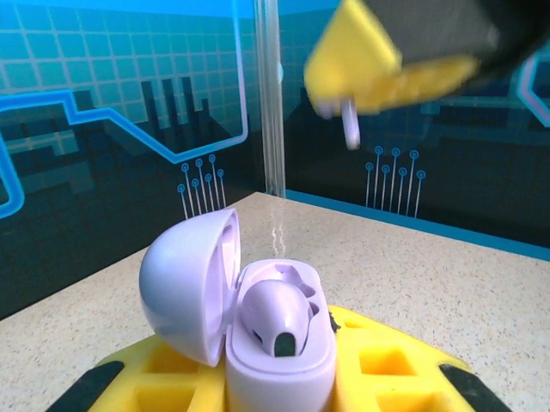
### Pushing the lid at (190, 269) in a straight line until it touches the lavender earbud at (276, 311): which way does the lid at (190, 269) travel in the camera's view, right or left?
Right

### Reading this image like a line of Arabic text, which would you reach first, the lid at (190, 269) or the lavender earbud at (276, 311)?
The lavender earbud

